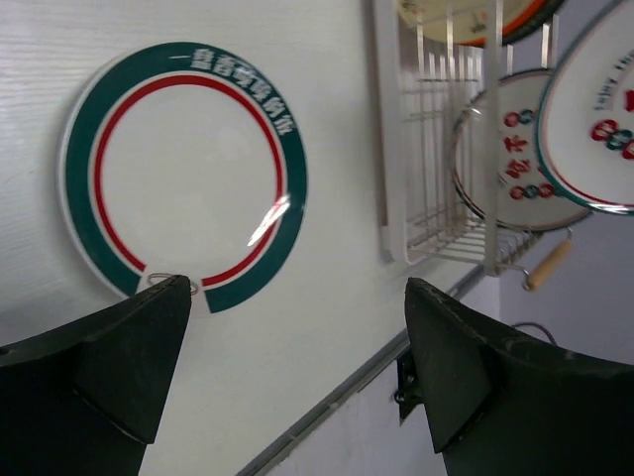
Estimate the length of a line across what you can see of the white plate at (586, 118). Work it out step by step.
Actual size ≈ 13.2 cm
Edge pixels: (584, 31), (584, 204)
Size in pixels = 204 - 31 = 173 px
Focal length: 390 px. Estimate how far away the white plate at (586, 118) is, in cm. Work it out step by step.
Depth = focal length * actual size / size in pixels = 390 * 13.2 / 173 = 29.8 cm
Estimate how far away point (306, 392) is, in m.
0.433
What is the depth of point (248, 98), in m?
0.308
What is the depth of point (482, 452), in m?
0.081
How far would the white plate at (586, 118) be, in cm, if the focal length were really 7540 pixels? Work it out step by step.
Depth = focal length * actual size / size in pixels = 7540 * 13.2 / 173 = 575.3 cm
